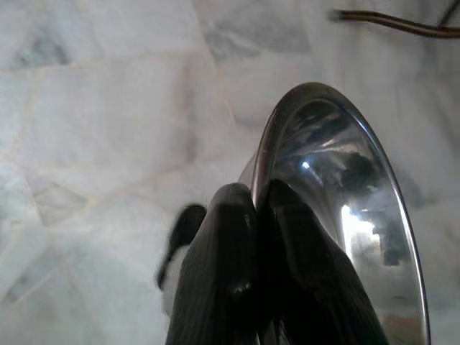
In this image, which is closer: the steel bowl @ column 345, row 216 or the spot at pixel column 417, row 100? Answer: The steel bowl @ column 345, row 216
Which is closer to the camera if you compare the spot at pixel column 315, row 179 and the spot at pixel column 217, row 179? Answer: The spot at pixel column 315, row 179
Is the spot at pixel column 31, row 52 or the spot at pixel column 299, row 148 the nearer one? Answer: The spot at pixel column 299, row 148
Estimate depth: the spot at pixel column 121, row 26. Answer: 63.6 centimeters
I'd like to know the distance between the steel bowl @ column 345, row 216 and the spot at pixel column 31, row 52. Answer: 69.8 centimeters
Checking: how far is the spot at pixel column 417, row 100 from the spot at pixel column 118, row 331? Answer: 96.2 centimeters
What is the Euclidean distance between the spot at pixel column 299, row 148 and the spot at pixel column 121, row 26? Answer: 63.0 centimeters
